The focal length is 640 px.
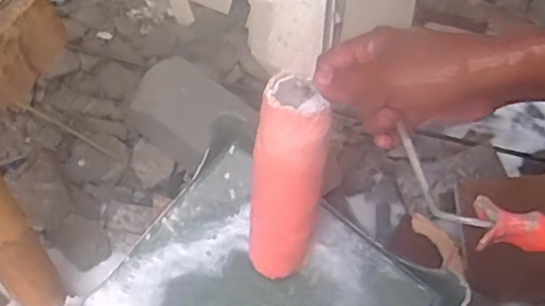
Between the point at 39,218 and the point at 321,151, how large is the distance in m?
0.45

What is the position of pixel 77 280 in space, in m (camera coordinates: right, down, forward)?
(-0.237, 0.155, 0.754)

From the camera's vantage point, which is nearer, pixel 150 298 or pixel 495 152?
pixel 150 298

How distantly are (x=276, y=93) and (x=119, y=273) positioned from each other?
11.58 inches

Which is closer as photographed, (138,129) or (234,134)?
(234,134)

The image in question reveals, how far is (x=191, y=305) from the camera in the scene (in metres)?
0.64

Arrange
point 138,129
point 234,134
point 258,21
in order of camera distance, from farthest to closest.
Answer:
point 258,21
point 138,129
point 234,134

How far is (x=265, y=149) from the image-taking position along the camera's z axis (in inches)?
19.99

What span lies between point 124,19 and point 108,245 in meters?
0.37

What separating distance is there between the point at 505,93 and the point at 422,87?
5.2 cm

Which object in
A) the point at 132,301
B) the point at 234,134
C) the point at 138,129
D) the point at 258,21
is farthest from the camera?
the point at 258,21

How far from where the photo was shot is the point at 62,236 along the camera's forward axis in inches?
30.70

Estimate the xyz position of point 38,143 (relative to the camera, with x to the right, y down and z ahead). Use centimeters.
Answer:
(-32.5, -1.4, 86.5)

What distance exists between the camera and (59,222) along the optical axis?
0.79 metres

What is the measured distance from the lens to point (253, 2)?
3.135 ft

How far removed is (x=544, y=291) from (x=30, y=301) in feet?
2.01

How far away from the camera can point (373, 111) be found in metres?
0.46

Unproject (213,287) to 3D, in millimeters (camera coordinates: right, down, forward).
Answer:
(-62, 138, 652)

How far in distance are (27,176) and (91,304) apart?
0.860 ft

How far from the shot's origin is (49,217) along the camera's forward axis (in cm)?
79.4

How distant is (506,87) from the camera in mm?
419

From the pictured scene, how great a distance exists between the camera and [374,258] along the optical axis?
668mm
